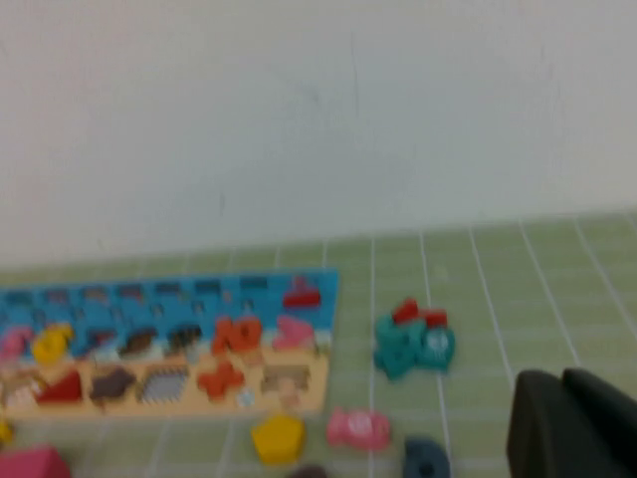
[request] Along the viewing direction, how far away is the board at (320, 300)?
[reply] 49.2 cm
[request] Along the viewing direction, how far away is the point at (398, 238)?
[reply] 56.1 cm
[request] Along the viewing direction, how far away is the point at (489, 460)?
[reply] 34.9 cm
[request] Along the viewing direction, how far away is the point at (330, 288)?
[reply] 50.6 cm
[request] Along the viewing direction, how far away is the point at (234, 257)?
[reply] 57.4 cm
[request] Along the viewing direction, how far away is the point at (409, 275)?
[reply] 51.1 cm
[request] Estimate depth: the point at (92, 129).
[reply] 56.7 cm
